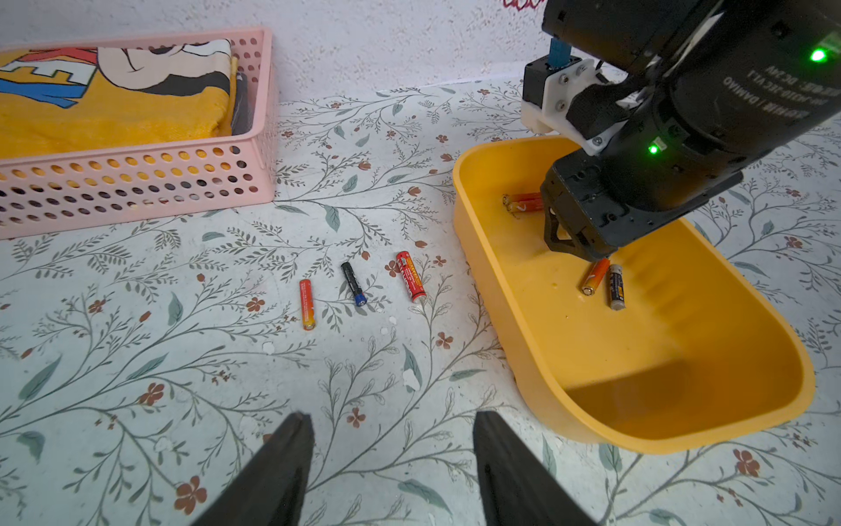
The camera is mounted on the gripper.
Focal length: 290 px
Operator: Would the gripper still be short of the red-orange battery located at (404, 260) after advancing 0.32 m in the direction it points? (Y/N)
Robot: N
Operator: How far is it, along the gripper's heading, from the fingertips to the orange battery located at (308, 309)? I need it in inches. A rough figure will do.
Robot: 6
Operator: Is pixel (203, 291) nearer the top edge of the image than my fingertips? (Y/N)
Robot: Y
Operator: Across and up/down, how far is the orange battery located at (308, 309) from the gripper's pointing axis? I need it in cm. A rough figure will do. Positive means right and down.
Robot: [-8, 6]
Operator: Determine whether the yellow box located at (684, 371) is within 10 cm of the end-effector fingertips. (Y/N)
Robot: N
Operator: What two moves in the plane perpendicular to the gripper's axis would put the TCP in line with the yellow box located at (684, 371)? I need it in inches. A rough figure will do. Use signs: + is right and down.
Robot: [9, 3]
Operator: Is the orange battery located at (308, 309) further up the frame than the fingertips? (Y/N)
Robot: Y
